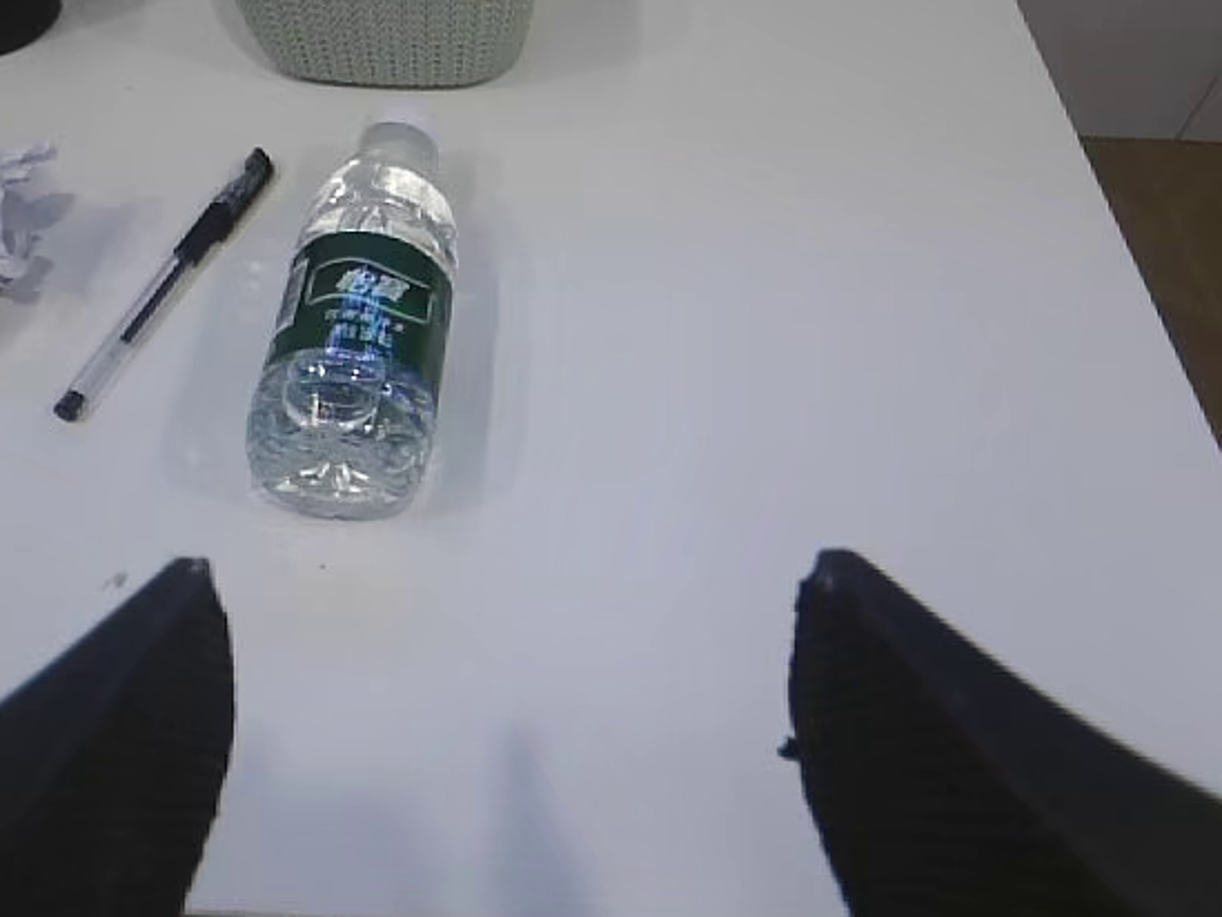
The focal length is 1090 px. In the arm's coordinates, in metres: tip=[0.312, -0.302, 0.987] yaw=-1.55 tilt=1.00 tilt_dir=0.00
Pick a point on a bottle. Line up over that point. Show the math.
Bottle: pixel (341, 421)
Spot straight below the gripper: (465, 881)
Offset right in the image: about -0.040 m
Offset up in the image: about 0.122 m
Image right, in the arm's axes = (cos(yaw), sin(yaw)) = (cos(-1.55), sin(-1.55)) = (0.021, -1.000)
Image up, in the arm's axes = (-sin(yaw), cos(yaw)) = (1.000, 0.021)
Move = offset right * image right + offset up * image up = -0.040 * (0.021, -1.000) + 0.122 * (1.000, 0.021) = (0.121, 0.043) m
Target = tip + move = (0.312, -0.302) + (0.121, 0.043) = (0.433, -0.259) m
Length of the move = sqrt(0.121^2 + 0.043^2) = 0.128 m
Lined up to begin with (within 0.02 m)? 0.128 >= 0.02, so no
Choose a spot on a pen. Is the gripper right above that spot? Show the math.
Pen: pixel (223, 214)
Spot straight below the gripper: (465, 881)
Offset right in the image: about -0.103 m
Offset up in the image: about 0.253 m
Image right, in the arm's axes = (cos(yaw), sin(yaw)) = (cos(-1.55), sin(-1.55)) = (0.021, -1.000)
Image up, in the arm's axes = (-sin(yaw), cos(yaw)) = (1.000, 0.021)
Move = offset right * image right + offset up * image up = -0.103 * (0.021, -1.000) + 0.253 * (1.000, 0.021) = (0.251, 0.108) m
Target = tip + move = (0.312, -0.302) + (0.251, 0.108) = (0.563, -0.194) m
Length of the move = sqrt(0.251^2 + 0.108^2) = 0.273 m
Lined up (within 0.02 m)? 0.273 >= 0.02, so no
